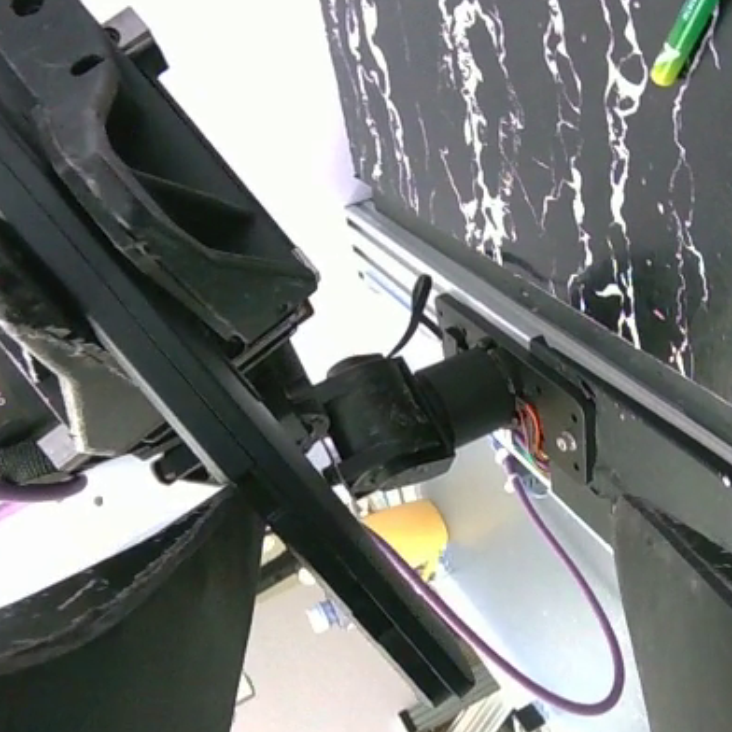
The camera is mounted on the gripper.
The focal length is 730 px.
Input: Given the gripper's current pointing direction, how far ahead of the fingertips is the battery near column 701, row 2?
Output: 0.199 meters
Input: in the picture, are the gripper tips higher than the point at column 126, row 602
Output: yes
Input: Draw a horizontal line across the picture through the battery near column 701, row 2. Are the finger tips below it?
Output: yes
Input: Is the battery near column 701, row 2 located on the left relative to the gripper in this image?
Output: no
